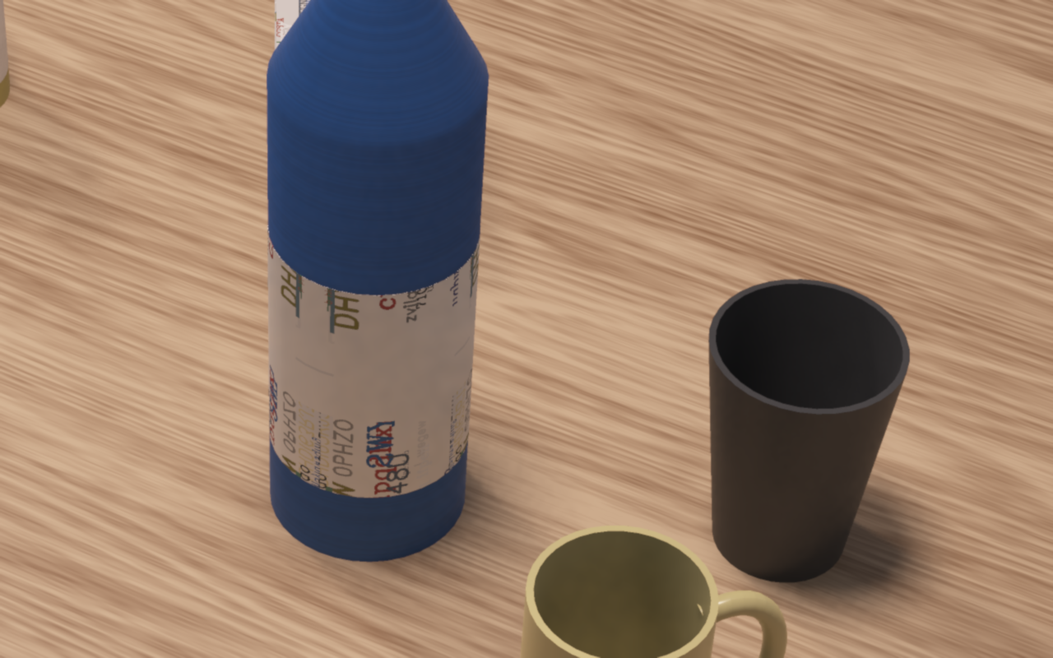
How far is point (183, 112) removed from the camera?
1.47m

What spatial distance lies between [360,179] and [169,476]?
0.23 m

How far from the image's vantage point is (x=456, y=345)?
118.1cm

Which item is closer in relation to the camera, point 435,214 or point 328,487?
point 435,214

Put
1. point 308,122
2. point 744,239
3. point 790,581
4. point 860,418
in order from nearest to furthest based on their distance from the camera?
point 308,122
point 860,418
point 790,581
point 744,239

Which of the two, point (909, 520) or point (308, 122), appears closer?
point (308, 122)

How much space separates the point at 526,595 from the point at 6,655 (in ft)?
0.81

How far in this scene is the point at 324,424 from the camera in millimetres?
1190

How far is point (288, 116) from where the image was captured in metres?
1.10

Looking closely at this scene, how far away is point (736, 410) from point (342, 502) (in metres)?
0.18

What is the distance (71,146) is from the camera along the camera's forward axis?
1448mm

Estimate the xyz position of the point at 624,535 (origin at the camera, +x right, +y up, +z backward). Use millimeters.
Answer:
(39, -81, -1113)

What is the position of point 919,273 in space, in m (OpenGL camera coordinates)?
(0.196, 0.028, -1.409)

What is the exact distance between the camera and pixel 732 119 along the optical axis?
4.907 feet

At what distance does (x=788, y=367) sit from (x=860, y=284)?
0.547 ft

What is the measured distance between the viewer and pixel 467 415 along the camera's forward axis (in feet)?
4.03

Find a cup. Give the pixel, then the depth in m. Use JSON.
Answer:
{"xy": [787, 451], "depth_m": 1.179}

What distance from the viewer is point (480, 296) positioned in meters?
1.38
